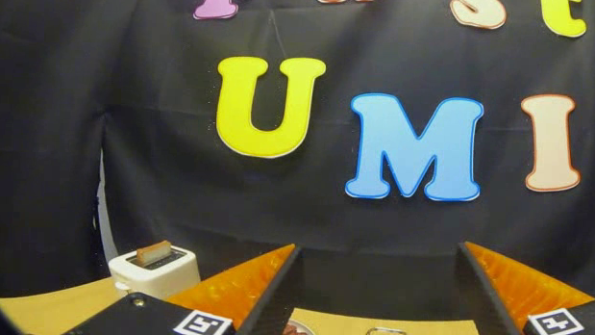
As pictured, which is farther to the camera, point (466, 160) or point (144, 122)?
point (144, 122)

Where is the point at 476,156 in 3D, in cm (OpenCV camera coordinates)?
(40.2, -1.9, 63.4)

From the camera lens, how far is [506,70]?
60.9 centimetres

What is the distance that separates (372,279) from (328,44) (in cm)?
67.5

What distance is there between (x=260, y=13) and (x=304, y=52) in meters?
0.213

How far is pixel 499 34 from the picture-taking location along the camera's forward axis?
2.006ft

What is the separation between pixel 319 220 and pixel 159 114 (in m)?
0.589

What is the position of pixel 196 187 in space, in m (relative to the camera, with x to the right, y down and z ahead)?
(-0.280, 0.068, 0.840)

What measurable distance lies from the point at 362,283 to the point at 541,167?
53.8 centimetres

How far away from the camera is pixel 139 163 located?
908 mm

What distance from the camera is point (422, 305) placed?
666mm

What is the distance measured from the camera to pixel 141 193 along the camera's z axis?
0.906 meters

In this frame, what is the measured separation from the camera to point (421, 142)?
0.669 m

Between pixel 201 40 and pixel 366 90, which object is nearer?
pixel 366 90

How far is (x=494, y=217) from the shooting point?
2.029ft

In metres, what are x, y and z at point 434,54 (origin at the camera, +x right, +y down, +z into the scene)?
(0.325, -0.312, 0.661)

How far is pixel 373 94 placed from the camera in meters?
0.703

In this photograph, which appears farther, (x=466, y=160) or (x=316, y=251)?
(x=316, y=251)

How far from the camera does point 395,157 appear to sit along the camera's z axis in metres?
0.686

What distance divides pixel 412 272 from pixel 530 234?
0.305 meters

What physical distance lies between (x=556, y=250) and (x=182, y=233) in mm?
996
